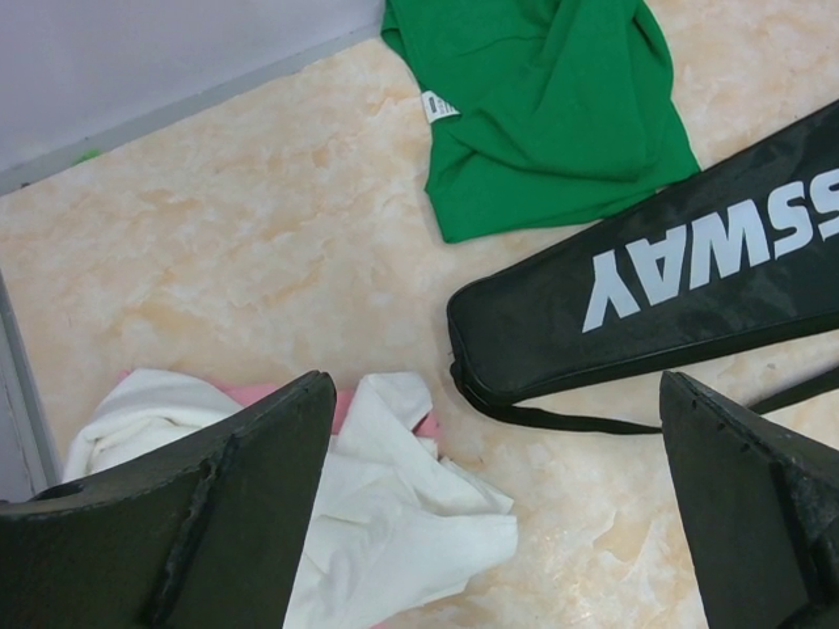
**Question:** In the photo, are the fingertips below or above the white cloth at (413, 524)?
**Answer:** above

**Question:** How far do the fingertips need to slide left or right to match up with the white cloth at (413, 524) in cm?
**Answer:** 4.9 to the left

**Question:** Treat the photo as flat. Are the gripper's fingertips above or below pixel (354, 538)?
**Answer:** above

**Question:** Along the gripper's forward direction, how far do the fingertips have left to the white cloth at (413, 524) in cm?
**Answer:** 4.3

